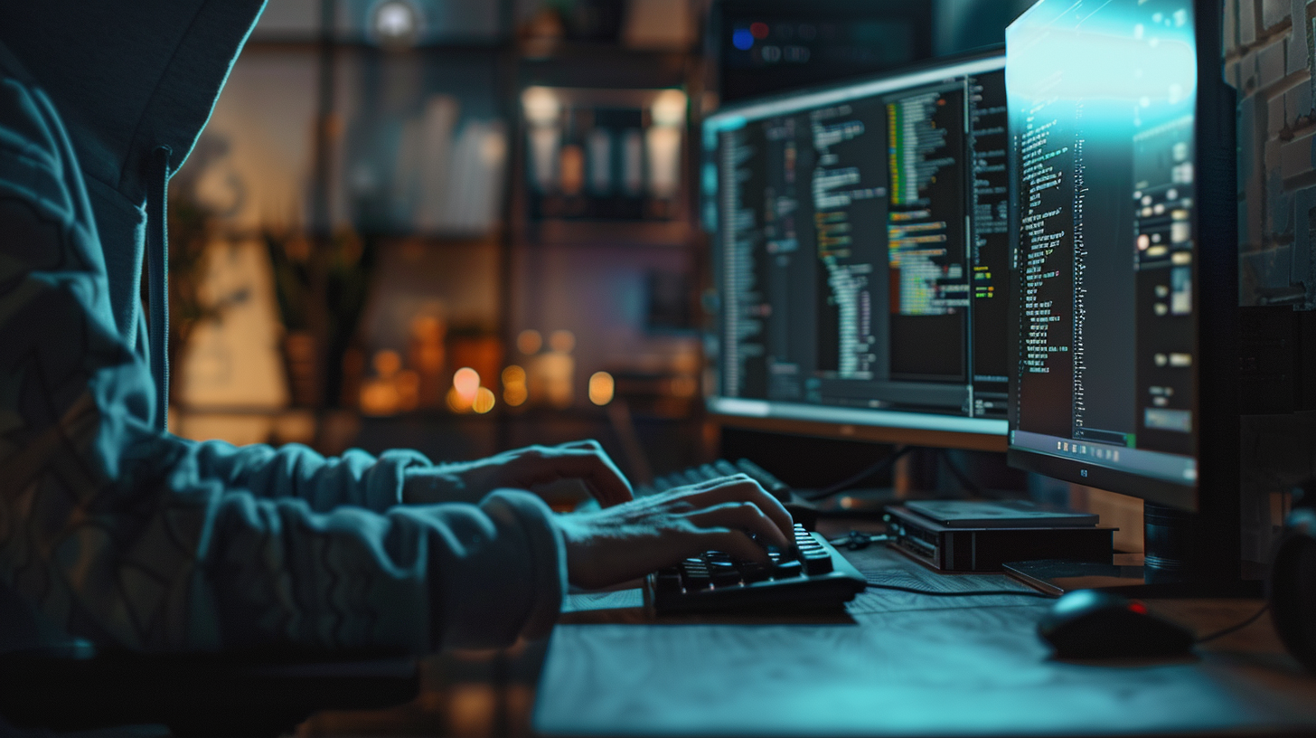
Which is closer to where the photo was taken from, the computer monitor located at [863, 257] or the small black box?
small black box
What is the real-world size of the computer mouse at its longest (mm)? Just the number.
97
Estimate the distance that separates the monitor stand located at [1149, 571] and the black keyboard located at [759, 581]. Answer in mm. Just the number.
345
Length of the small black box (mm)? Just the number.
194
